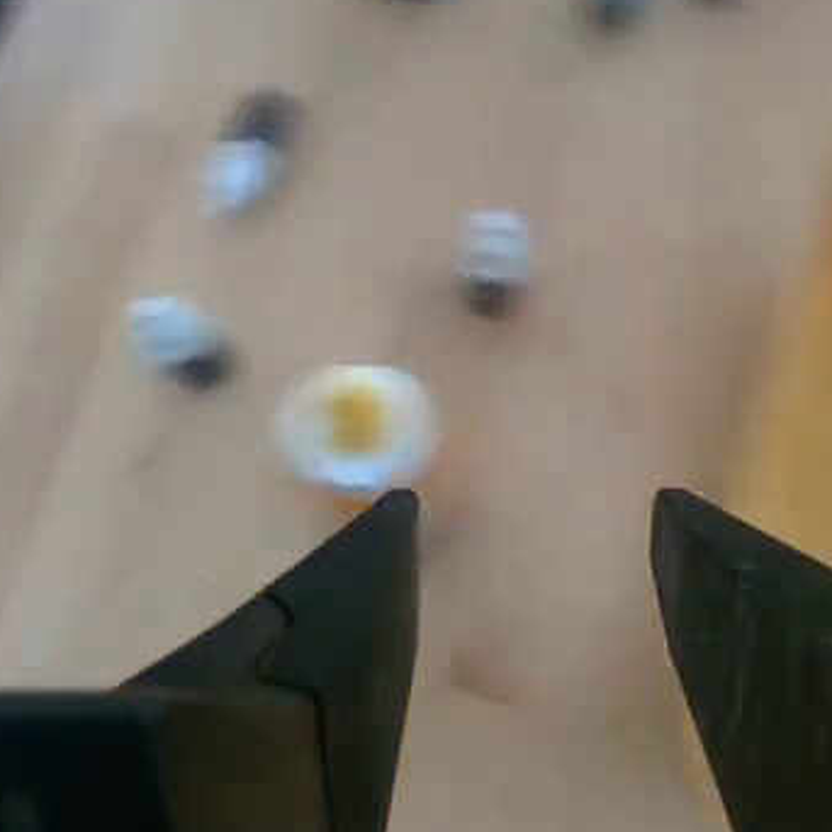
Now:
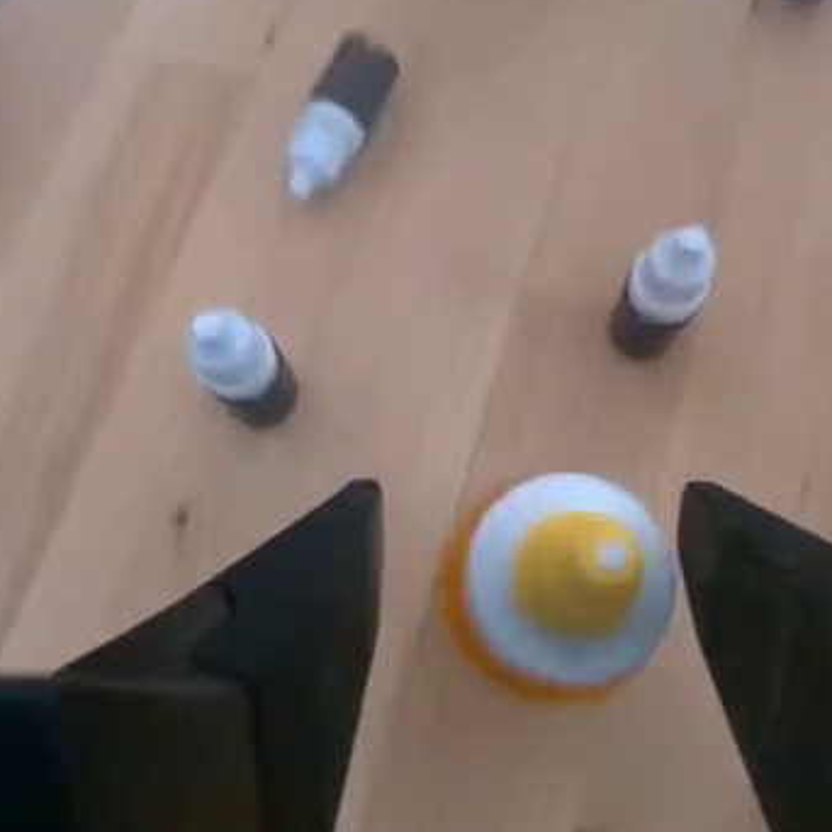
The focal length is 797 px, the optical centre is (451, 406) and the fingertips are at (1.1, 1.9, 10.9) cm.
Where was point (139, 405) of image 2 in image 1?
[111, 380]
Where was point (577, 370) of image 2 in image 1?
[447, 327]
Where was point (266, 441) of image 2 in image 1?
[209, 399]
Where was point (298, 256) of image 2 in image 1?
[233, 257]
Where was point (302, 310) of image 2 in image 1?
[239, 296]
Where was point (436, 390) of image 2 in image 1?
[339, 350]
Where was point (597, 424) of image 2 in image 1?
[461, 368]
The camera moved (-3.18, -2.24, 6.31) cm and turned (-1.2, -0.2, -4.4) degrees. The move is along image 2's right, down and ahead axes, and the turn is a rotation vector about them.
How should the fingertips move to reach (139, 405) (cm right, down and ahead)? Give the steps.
Match in image 1: (111, 380)
Lens distortion: small
Without the rotation = (111, 380) rotated by (1.2, 0.2, 4.4) degrees = (117, 337)
Shift in y = 337 - 405 = -68 px
Pixels from centre = 337 - 406 = -69 px
Depth = (focal length · move down - pixels from centre · move ahead) / shift = (797 · (-2.24) - (-69) · 6.31) / (-68) = (-1785.28 - (-435.39)) / (-68) = -1349.89 / (-68) = 19.9 cm
Right of the camera = (x - centre x) · depth / focal length = (139 - 451) · 19.9 / 797 = -7.8 cm
Down from the camera = (y - centre y) · depth / focal length = (405 - 406) · 19.9 / 797 = 0.0 cm
Offset = (right, down, depth) - fingertips = (-7.8, 0.0, 19.9) - (1.1, 1.9, 10.9) = (-8.9, -1.9, 9.0) cm
If I closed now, would that point be between the fingertips? no
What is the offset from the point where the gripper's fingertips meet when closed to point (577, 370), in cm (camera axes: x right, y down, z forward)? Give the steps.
Match in image 1: (447, 327)
Lens distortion: small
Without the rotation = (447, 327) rotated by (1.2, 0.2, 4.4) degrees = (457, 310)
Shift in x = 457 - 577 = -120 px
Pixels from centre = 457 - 451 = 6 px
Depth = (focal length · move right - pixels from centre · move ahead) / shift = (797 · (-3.18) - 6 · 6.31) / (-120) = (-2534.46 - 37.86) / (-120) = -2572.32 / (-120) = 21.4 cm
Right of the camera = (x - centre x) · depth / focal length = (577 - 451) · 21.4 / 797 = 3.4 cm
Down from the camera = (y - centre y) · depth / focal length = (370 - 406) · 21.4 / 797 = -1.0 cm
Offset = (right, down, depth) - fingertips = (3.4, -1.0, 21.4) - (1.1, 1.9, 10.9) = (2.3, -2.9, 10.5) cm
If I closed now, would that point be between the fingertips? no
